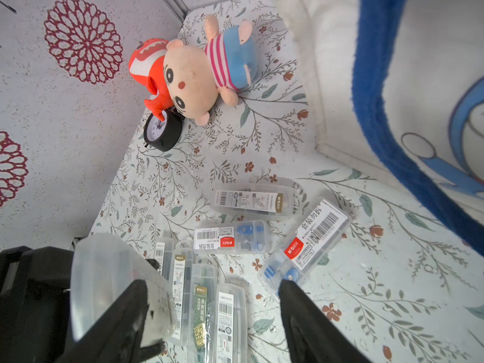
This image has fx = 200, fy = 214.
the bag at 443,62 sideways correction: 0.11 meters to the right.
